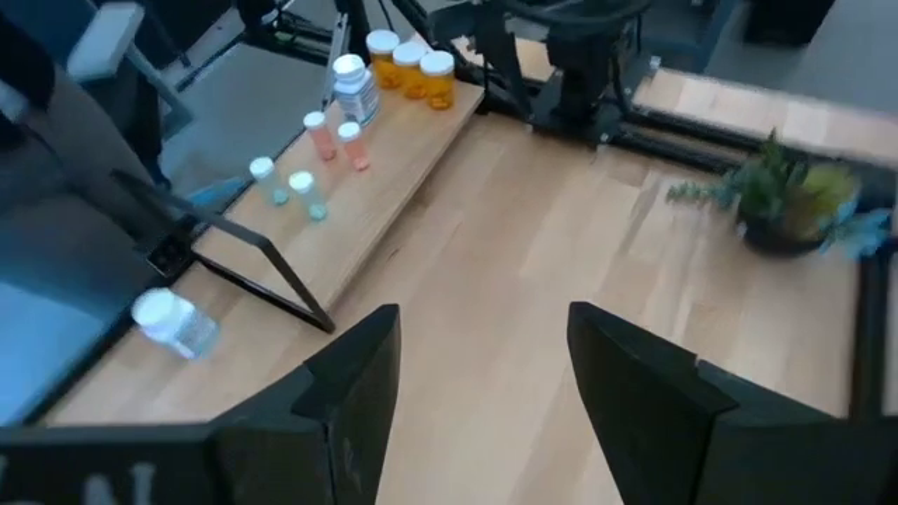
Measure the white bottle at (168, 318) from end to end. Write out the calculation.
Real size: about 9.5 cm
Endpoints: (137, 301), (213, 344)
Size in the image = sqrt((213 - 137)^2 + (344 - 301)^2) = 87 px
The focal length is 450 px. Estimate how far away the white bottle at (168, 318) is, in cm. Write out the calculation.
Distance from the camera = focal length * real size / size in the image = 450 * 9.5 / 87 = 49.1 cm
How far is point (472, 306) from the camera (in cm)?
51.2
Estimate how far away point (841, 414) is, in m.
0.41
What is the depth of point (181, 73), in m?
2.26
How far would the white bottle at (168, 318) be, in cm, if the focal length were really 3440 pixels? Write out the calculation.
Distance from the camera = focal length * real size / size in the image = 3440 * 9.5 / 87 = 375.6 cm
